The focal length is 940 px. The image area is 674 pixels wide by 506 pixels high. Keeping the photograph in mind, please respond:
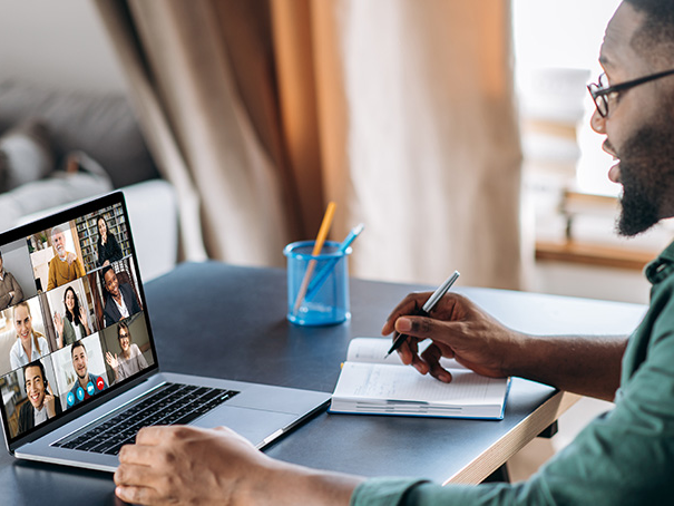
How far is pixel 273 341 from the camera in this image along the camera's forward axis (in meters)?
1.46

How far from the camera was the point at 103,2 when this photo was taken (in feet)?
8.64

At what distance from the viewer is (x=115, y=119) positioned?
2909 millimetres

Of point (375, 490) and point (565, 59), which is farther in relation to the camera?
point (565, 59)

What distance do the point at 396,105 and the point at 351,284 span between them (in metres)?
0.98

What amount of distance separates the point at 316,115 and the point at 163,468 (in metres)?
1.92

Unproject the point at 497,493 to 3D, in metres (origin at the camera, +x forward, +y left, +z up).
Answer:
(0.88, -0.15, -0.23)

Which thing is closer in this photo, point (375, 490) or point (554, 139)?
point (375, 490)

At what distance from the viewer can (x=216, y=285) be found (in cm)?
175

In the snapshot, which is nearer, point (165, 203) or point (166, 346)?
point (166, 346)

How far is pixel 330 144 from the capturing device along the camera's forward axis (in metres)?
2.69

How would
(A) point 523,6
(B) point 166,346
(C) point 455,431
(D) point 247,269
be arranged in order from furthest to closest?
1. (A) point 523,6
2. (D) point 247,269
3. (B) point 166,346
4. (C) point 455,431

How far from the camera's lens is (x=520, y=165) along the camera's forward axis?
2.53 m

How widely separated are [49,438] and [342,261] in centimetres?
57

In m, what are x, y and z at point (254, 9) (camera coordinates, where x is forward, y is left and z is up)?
(2.81, 0.25, 0.73)

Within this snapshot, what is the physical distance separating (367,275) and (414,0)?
78cm

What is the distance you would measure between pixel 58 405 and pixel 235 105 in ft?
5.55

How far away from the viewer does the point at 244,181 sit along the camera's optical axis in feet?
9.01

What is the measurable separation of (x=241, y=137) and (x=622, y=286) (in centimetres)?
120

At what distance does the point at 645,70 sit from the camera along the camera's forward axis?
1.03 m

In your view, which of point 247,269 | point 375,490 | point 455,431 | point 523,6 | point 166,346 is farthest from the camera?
point 523,6

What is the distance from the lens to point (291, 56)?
2.74 meters

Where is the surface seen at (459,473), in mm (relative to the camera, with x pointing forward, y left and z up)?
(1047, -137, -246)
